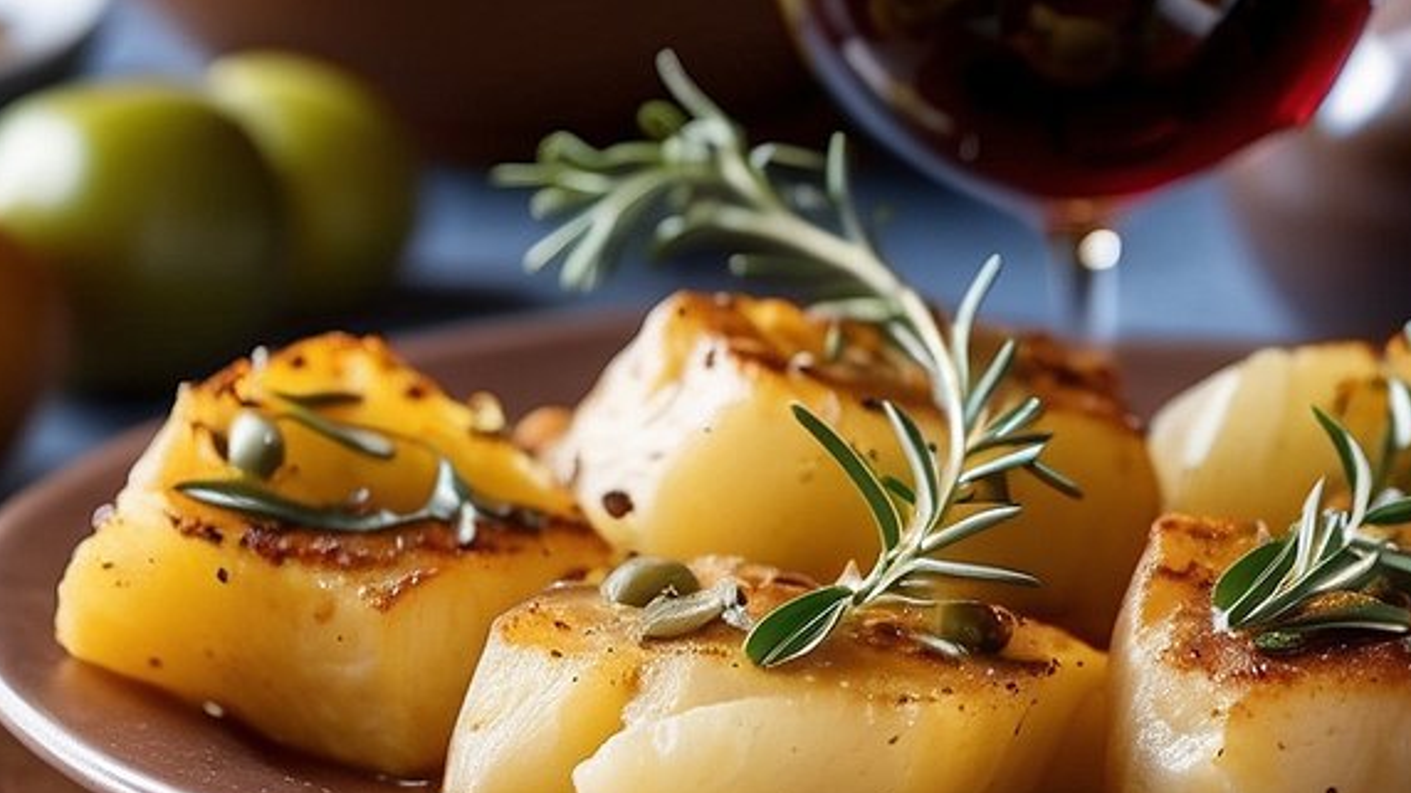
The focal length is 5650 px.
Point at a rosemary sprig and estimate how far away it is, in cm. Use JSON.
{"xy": [833, 275], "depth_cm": 90.2}
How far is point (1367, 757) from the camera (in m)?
0.743
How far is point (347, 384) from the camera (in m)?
0.845
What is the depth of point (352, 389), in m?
0.844
